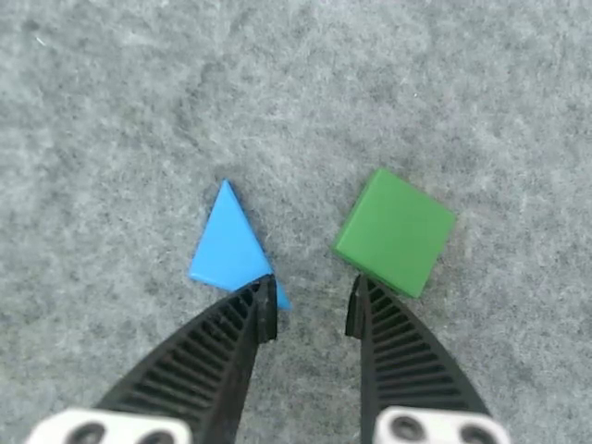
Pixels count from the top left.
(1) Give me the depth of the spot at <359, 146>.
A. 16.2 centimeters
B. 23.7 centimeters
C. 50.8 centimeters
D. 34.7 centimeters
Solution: A. 16.2 centimeters
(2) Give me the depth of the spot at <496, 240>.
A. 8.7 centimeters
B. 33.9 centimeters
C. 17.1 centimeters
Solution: C. 17.1 centimeters
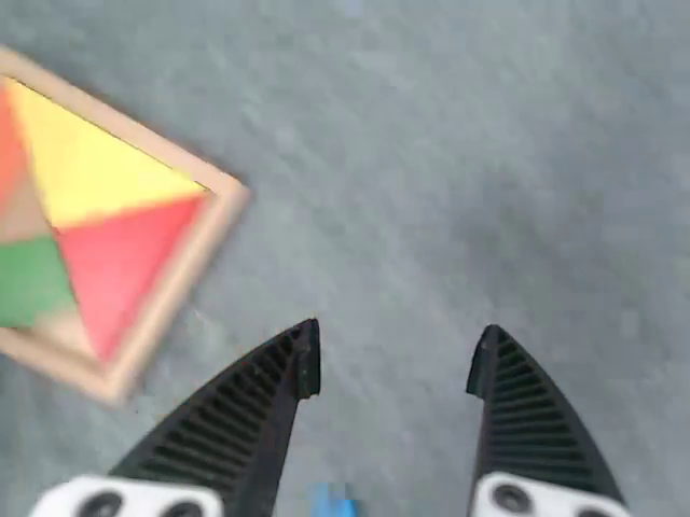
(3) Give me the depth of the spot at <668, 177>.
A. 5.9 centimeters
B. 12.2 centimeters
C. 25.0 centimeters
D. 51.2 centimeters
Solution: C. 25.0 centimeters
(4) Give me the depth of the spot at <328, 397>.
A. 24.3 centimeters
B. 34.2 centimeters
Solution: A. 24.3 centimeters
